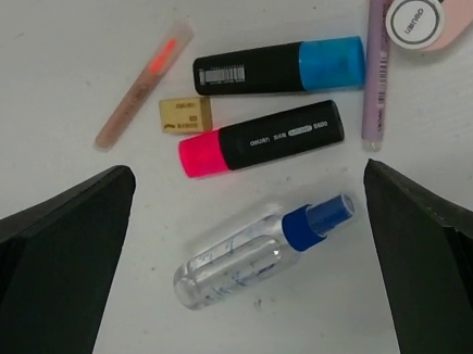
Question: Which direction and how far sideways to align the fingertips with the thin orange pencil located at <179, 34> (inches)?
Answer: left: 2 inches

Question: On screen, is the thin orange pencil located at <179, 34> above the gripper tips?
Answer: yes

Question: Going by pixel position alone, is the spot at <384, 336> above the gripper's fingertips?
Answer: no

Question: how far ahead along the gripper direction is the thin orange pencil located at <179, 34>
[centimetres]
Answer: about 14 centimetres

